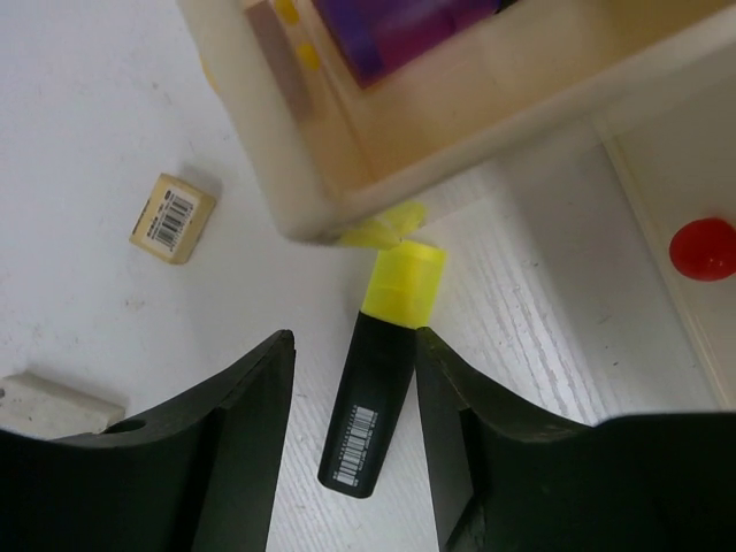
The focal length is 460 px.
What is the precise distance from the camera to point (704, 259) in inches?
5.26

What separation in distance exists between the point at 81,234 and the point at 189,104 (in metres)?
0.08

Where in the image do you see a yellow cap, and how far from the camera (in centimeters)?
(404, 284), 17.3 centimeters

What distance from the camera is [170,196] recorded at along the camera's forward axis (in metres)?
0.18

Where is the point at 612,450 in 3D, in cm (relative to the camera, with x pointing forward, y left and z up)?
(3.5, -1.9, -1.3)

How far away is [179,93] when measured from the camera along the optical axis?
19.6 cm

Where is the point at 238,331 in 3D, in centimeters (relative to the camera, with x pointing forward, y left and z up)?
(19.5, 5.7, -2.3)

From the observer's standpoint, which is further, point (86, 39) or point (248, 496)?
point (86, 39)

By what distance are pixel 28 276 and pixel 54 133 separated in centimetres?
6.6

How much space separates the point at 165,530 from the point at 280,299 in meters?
0.13

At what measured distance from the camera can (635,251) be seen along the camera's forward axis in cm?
17.5

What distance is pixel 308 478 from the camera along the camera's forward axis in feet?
0.64

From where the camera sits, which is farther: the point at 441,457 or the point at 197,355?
the point at 197,355

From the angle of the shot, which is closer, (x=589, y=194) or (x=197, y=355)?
(x=589, y=194)

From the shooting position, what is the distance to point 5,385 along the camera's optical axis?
199 mm

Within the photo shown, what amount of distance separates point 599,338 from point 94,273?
0.713 ft

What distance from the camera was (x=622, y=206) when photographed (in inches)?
6.91

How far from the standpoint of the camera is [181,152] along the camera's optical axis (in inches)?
7.73
